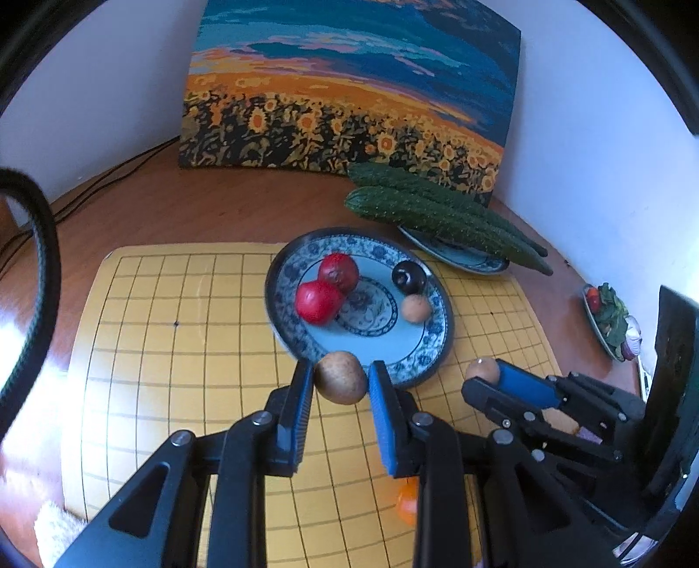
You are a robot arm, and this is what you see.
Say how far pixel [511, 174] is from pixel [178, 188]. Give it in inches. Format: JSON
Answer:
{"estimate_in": 22.9}
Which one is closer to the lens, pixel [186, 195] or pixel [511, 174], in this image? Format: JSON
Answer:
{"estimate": "pixel [186, 195]"}
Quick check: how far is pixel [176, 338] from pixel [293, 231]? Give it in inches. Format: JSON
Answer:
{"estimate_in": 5.8}
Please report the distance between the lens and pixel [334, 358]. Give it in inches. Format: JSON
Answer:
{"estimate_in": 4.7}
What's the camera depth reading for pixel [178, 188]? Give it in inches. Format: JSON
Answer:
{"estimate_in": 10.0}
